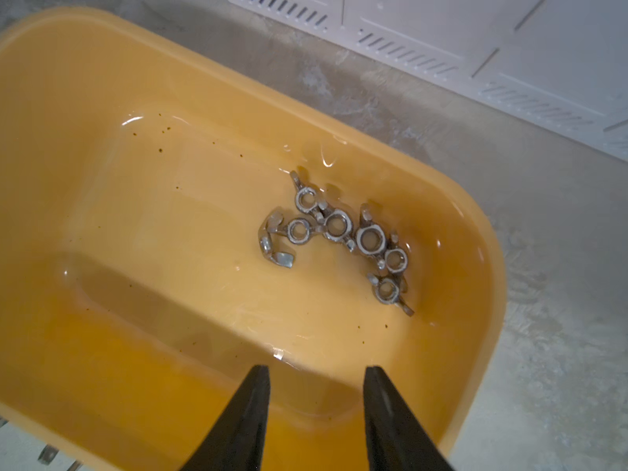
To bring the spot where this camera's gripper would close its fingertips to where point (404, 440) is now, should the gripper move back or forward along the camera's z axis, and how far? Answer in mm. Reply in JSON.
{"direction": "back", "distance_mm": 32}

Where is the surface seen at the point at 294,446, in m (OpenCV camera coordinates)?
(-0.011, 0.116, 0.158)

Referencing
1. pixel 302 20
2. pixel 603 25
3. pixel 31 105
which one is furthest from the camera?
pixel 302 20

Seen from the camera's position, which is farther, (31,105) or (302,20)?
(302,20)

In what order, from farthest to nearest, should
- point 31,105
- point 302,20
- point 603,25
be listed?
point 302,20, point 31,105, point 603,25

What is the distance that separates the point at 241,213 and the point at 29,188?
115 mm

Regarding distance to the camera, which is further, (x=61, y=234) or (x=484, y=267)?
(x=61, y=234)

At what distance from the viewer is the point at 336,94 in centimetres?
17.5

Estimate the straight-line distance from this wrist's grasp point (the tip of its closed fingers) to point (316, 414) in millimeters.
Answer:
96

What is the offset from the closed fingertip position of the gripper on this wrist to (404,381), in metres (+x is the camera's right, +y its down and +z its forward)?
(0.051, 0.028, 0.057)

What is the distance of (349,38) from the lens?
0.541 feet

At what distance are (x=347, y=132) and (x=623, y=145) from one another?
6.93 inches

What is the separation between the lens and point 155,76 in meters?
0.139

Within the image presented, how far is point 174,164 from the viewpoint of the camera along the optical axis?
17.7 cm

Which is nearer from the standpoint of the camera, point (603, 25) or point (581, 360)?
point (603, 25)

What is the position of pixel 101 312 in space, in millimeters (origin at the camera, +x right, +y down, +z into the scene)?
(-140, 47, 176)

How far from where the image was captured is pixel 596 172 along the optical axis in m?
0.168

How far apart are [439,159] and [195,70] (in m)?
0.146

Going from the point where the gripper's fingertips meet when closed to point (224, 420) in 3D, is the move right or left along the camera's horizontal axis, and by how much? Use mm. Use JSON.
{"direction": "left", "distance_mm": 25}

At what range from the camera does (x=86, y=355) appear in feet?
0.499

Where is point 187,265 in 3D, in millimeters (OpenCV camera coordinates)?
(-84, 18, 177)

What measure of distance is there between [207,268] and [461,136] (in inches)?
7.27

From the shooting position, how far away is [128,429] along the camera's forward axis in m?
0.127

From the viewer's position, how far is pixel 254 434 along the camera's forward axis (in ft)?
0.252

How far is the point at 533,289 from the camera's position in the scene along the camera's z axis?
0.555 ft

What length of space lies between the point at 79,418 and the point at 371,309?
0.155m

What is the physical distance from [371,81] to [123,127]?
0.167 metres
